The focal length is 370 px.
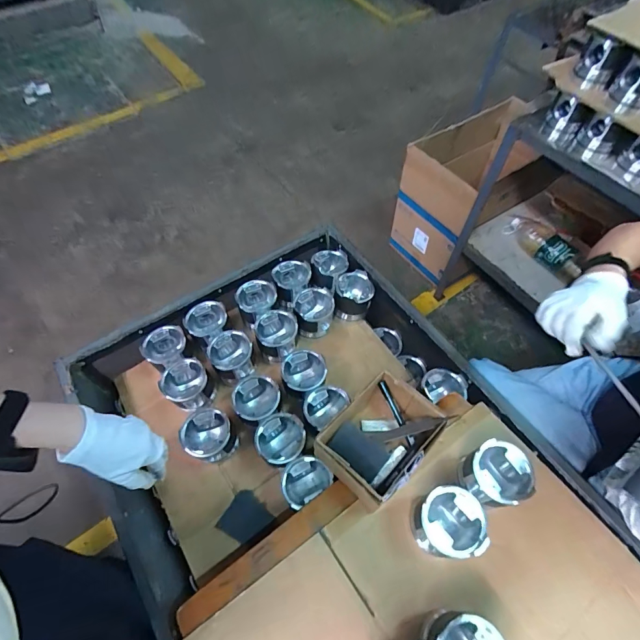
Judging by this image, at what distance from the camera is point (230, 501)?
756mm

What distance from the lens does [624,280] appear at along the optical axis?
21.60 inches

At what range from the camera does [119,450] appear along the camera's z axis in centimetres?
45.3

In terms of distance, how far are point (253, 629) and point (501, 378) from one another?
2.203ft

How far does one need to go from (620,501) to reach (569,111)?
0.92 meters

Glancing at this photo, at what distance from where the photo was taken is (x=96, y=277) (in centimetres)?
188.5

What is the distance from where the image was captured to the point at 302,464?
0.70m

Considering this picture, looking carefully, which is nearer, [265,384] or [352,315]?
[265,384]

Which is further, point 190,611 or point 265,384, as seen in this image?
point 265,384

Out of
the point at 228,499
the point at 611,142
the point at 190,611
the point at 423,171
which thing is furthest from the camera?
the point at 423,171

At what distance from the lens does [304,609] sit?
1.848ft

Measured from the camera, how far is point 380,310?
4.125 feet

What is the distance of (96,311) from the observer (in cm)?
168.4

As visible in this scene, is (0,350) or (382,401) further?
(0,350)

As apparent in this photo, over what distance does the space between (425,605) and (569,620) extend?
236 millimetres

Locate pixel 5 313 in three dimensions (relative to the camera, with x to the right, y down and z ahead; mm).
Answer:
(-1400, -23, 1682)

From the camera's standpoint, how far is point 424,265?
1.78 m

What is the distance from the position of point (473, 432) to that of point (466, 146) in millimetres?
1337

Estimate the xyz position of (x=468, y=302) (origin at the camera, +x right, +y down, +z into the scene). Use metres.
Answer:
(0.677, -0.071, 1.700)

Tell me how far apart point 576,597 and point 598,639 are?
5.5 cm

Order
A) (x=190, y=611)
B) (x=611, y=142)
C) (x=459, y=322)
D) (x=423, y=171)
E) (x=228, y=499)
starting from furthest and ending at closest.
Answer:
(x=459, y=322)
(x=423, y=171)
(x=611, y=142)
(x=228, y=499)
(x=190, y=611)

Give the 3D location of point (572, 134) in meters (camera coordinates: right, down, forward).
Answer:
(0.645, -0.469, 0.978)

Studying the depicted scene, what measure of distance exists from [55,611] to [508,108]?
193.2cm
